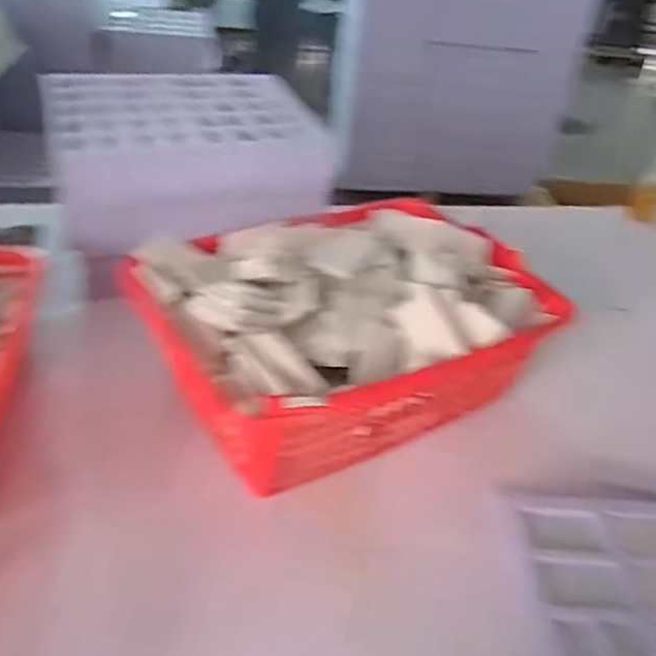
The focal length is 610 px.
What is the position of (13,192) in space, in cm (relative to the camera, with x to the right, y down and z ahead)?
(-85.4, -36.8, 167.3)

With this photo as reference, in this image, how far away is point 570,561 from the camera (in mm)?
621

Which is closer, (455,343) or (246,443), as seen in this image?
(246,443)

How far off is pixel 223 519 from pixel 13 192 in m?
1.365

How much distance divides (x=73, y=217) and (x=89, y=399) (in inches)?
11.44

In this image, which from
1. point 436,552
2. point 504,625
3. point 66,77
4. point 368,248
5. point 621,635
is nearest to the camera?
point 621,635

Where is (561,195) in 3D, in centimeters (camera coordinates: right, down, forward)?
(73.0, -41.3, 187.7)

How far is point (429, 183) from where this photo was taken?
1.994m

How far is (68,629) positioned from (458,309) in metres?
0.536

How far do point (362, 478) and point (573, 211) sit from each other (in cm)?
121.9

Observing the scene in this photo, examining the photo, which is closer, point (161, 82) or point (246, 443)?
point (246, 443)

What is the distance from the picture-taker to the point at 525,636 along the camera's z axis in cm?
60.6

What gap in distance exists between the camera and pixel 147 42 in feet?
7.713

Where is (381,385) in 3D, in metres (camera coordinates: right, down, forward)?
(0.062, 0.067, 0.696)

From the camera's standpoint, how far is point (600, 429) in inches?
36.37

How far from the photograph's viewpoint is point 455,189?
200.7cm

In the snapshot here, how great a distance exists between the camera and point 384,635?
658mm

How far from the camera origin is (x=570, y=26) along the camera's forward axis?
1934mm

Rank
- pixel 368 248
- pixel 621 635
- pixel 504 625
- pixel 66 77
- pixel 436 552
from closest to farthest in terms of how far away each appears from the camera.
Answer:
1. pixel 621 635
2. pixel 504 625
3. pixel 436 552
4. pixel 368 248
5. pixel 66 77

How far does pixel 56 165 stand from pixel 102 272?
18.2cm

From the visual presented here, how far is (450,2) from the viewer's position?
1857mm

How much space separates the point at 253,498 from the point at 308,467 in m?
0.072
